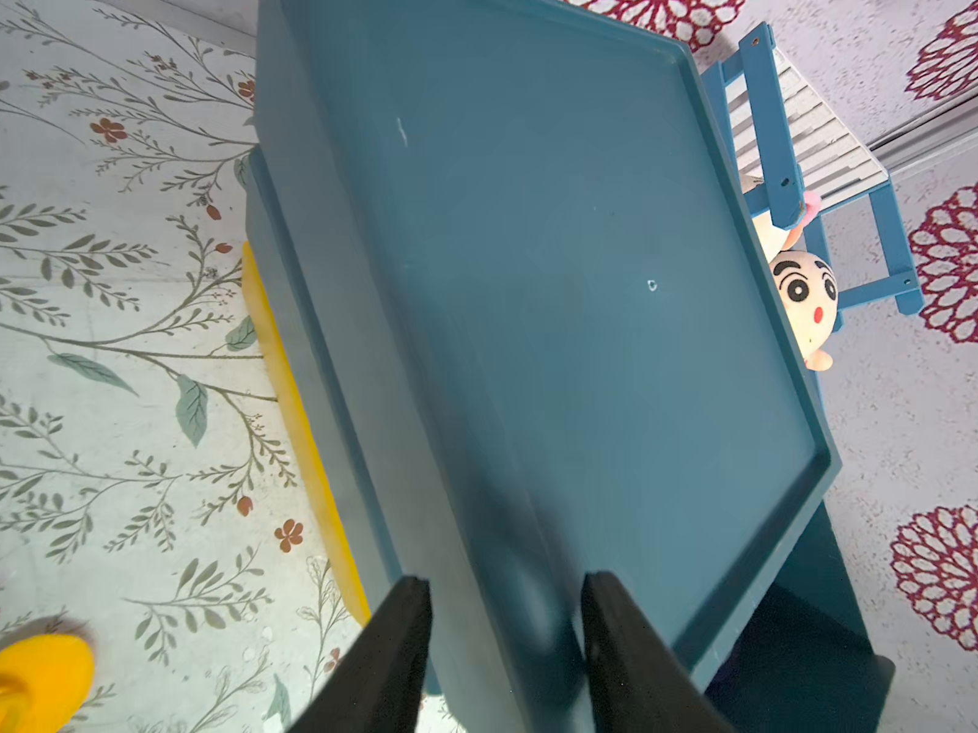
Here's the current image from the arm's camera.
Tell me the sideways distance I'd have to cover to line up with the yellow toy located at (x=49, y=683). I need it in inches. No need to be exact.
left: 8 inches
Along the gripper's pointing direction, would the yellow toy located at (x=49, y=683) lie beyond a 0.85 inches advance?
yes
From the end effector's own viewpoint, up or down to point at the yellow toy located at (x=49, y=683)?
down
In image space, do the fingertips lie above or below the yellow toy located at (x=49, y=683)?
above
